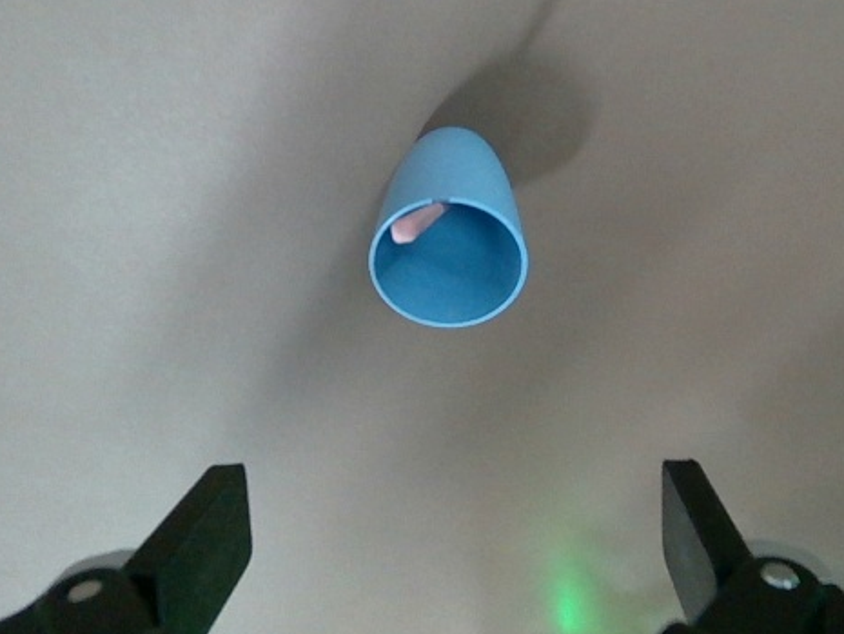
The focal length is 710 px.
forward TCP travel left to the cup at x=447, y=233: 25cm
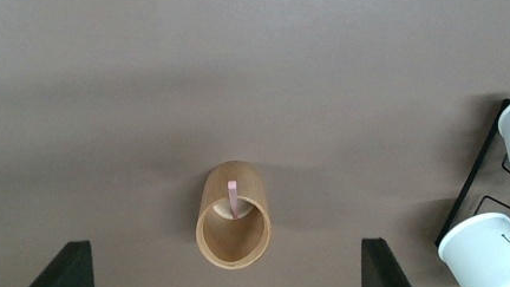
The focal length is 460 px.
forward TCP travel left to the brown wooden cup at x=233, y=217: 41cm
